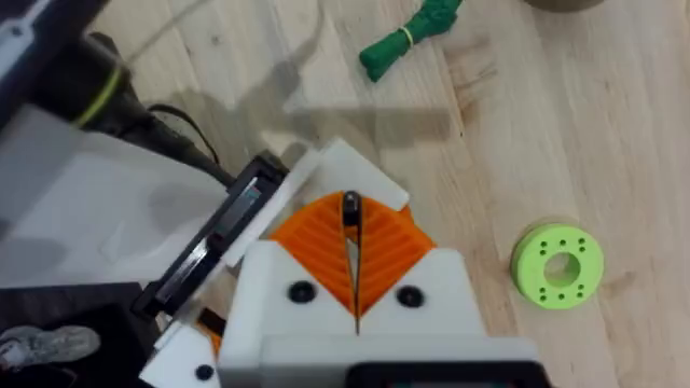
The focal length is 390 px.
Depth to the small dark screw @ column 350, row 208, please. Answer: 180 mm
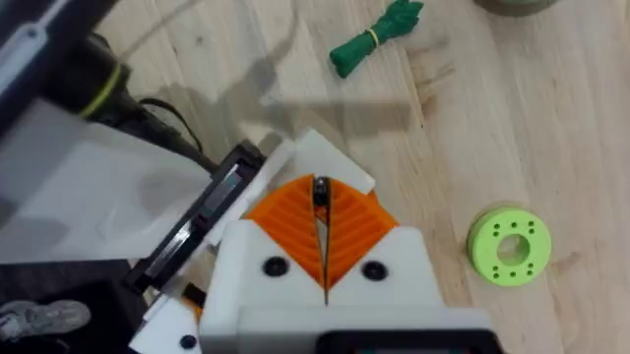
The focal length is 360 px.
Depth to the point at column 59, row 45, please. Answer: 96 mm
